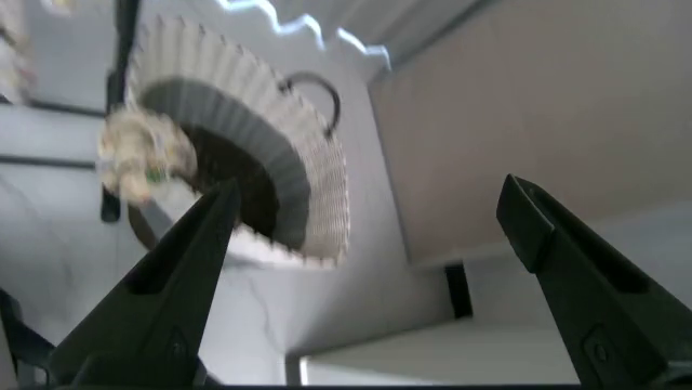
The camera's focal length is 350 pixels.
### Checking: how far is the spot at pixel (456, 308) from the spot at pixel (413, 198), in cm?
49.1 centimetres

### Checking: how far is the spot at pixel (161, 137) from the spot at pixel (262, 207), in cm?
52.3 centimetres

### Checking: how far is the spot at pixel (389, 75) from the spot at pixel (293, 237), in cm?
94.2 centimetres

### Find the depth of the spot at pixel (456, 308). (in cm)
143.6 centimetres

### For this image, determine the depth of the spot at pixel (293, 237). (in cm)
85.2 centimetres

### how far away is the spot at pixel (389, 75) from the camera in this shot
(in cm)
149.3 centimetres

